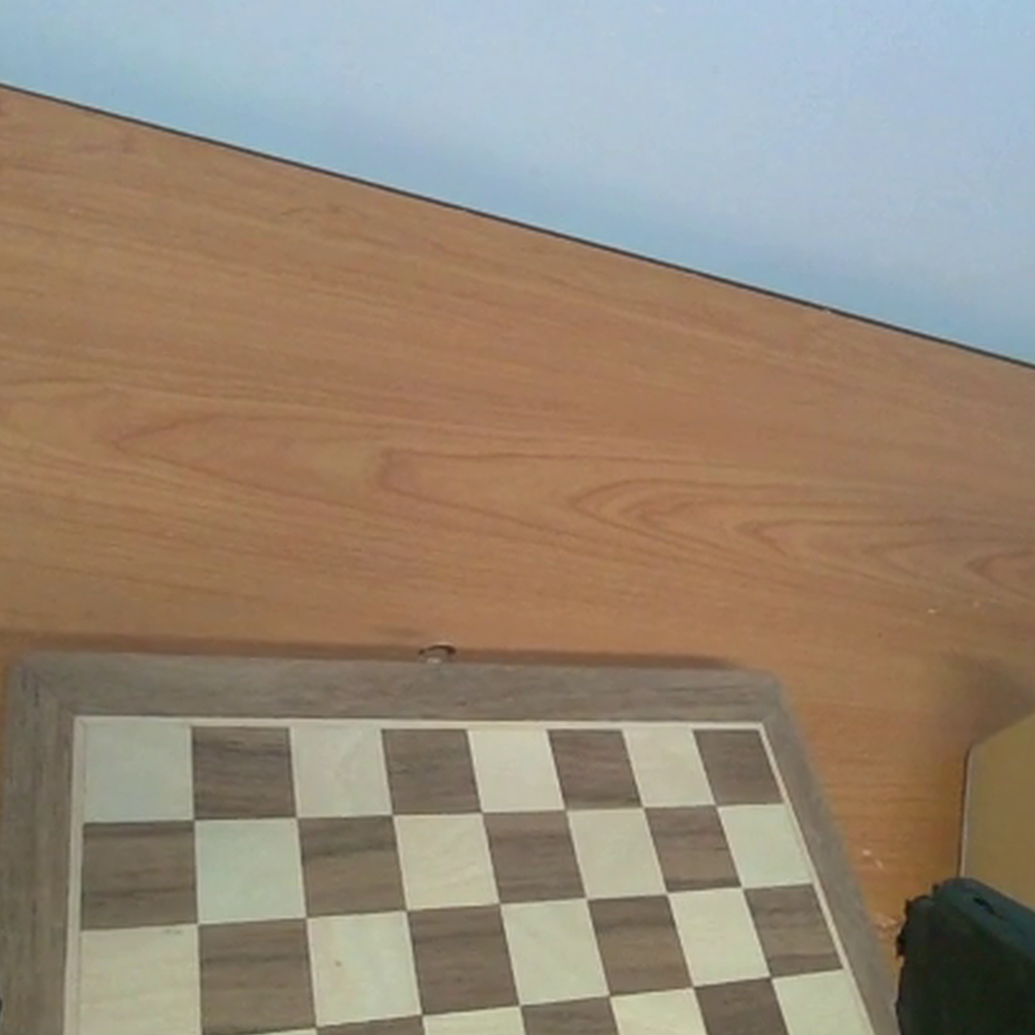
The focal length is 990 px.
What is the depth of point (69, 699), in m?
0.293
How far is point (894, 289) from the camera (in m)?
0.646
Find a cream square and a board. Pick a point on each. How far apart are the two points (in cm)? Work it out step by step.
Cream square: pixel (135, 973), depth ≈ 25.8 cm
Board: pixel (345, 922), depth ≈ 28.5 cm
Gap in the image plane ≈ 5.3 cm
Depth gap = 28.5 - 25.8 = 2.7 cm
Distance = sqrt(gap in the image plane^2 + depth gap^2) = sqrt(5.3^2 + 2.7^2) = 5.9 cm
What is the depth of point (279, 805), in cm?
29.8
